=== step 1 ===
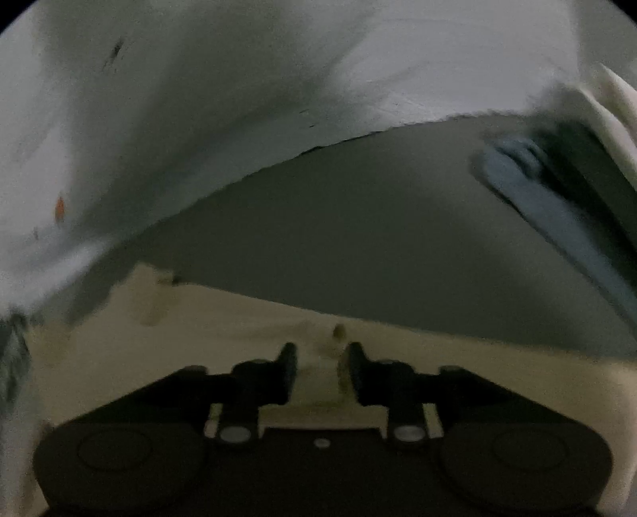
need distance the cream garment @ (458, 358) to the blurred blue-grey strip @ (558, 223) about 0.130 meters
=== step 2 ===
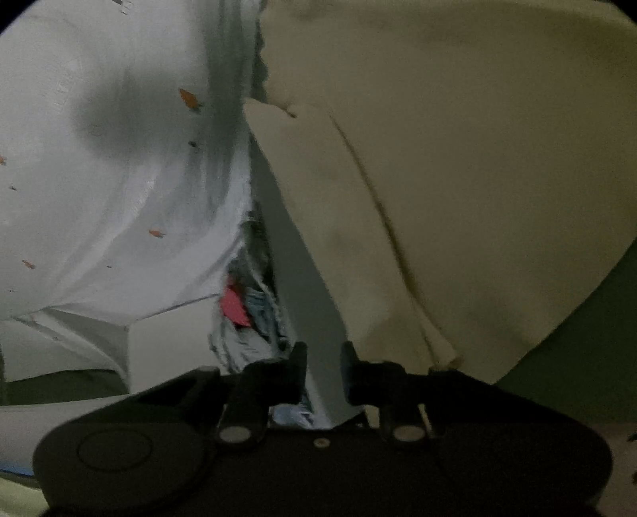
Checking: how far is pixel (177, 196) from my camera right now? about 0.717 meters
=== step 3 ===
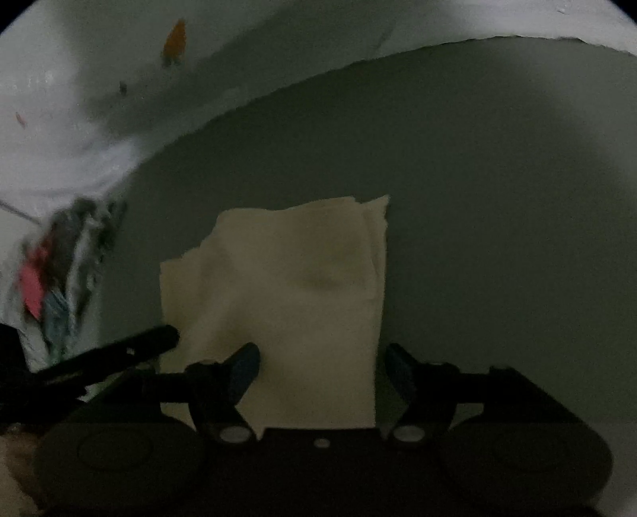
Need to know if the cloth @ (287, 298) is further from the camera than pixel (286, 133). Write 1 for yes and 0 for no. 0
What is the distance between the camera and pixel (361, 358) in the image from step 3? about 0.167 meters
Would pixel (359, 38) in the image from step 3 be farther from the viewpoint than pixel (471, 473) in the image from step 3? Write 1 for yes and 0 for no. 1
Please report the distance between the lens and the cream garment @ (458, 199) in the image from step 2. about 0.129 meters
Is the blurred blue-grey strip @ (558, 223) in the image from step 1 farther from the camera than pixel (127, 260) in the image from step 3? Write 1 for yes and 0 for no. 0
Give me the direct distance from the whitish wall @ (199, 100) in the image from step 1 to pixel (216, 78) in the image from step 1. about 0.037 meters
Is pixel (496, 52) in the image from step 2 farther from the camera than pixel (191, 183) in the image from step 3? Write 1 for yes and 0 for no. 0
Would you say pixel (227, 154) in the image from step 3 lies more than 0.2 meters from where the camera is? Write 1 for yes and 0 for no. 1
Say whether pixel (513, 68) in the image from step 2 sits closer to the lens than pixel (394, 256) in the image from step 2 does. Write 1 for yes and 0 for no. 1
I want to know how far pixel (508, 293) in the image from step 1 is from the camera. about 0.167 meters
